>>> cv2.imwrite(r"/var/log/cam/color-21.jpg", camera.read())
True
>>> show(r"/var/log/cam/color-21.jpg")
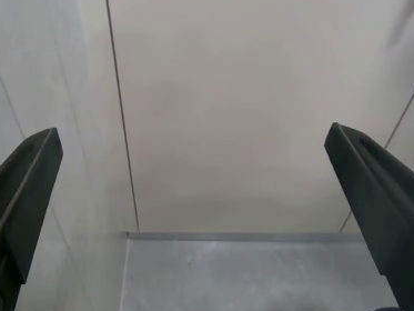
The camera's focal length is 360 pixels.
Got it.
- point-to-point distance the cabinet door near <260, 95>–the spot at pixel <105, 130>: 0.223 m.
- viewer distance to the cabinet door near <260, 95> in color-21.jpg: 0.490 m.
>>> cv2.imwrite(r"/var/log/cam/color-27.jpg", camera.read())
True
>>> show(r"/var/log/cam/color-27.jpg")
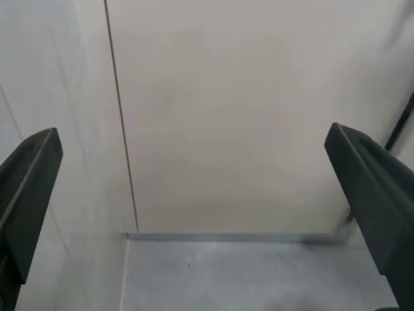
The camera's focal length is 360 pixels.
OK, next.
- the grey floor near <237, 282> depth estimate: 0.779 m.
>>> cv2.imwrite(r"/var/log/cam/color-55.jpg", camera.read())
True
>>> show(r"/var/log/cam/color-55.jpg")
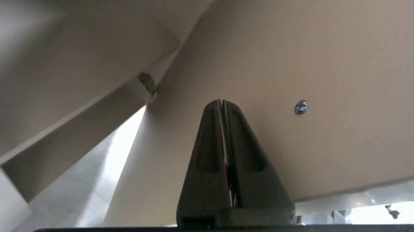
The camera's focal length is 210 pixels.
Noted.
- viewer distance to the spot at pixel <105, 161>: 0.671 m.
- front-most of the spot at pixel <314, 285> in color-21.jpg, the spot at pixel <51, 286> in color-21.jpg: The spot at pixel <51, 286> in color-21.jpg.
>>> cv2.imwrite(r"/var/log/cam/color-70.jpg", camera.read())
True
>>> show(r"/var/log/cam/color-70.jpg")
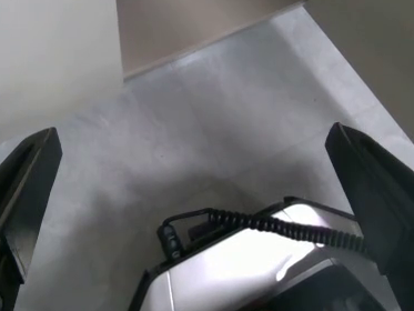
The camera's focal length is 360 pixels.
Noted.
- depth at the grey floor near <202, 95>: 0.761 m.
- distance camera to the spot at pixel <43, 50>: 0.355 m.
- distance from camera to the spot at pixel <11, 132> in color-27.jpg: 0.233 m.
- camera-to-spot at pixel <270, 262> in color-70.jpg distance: 0.497 m.
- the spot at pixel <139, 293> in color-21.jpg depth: 0.739 m.
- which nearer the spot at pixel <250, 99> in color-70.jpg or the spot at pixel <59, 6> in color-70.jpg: The spot at pixel <59, 6> in color-70.jpg.
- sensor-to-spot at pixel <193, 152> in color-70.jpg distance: 0.742 m.
